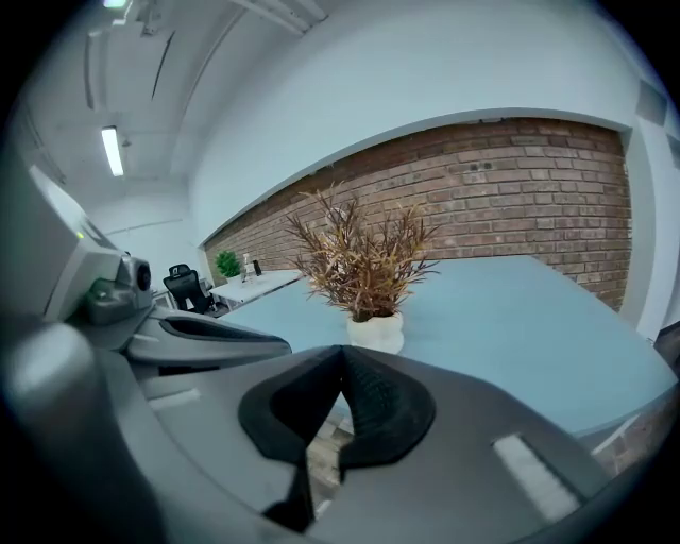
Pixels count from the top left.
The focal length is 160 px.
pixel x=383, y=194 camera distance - 805 millimetres
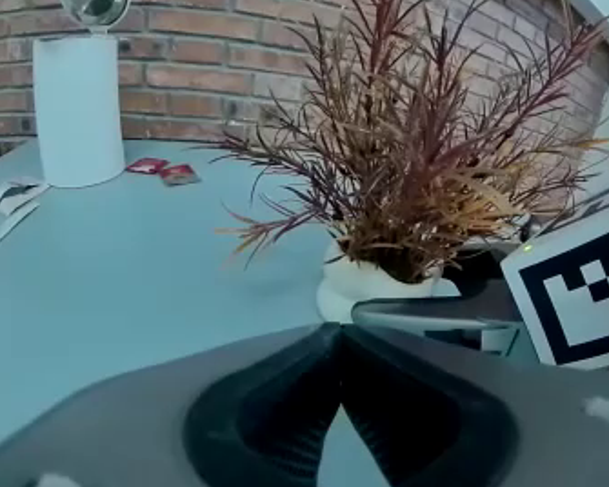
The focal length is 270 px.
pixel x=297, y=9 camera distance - 446 millimetres
